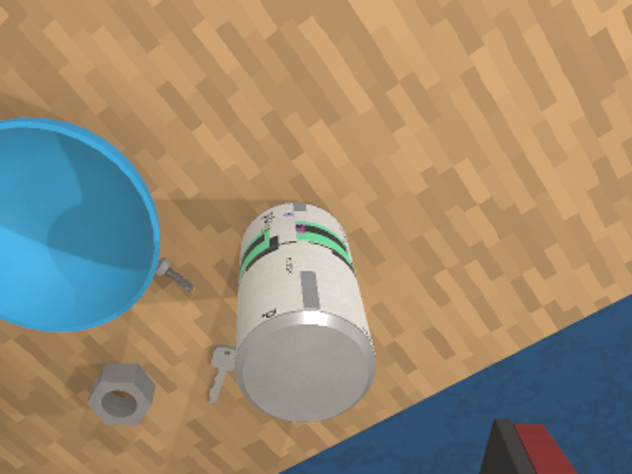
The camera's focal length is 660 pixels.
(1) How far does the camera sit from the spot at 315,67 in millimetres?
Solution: 361 mm
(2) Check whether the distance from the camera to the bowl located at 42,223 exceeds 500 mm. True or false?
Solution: False
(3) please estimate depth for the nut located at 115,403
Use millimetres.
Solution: 451 mm
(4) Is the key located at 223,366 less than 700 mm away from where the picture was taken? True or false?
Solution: True
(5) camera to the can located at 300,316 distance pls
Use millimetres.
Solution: 292 mm
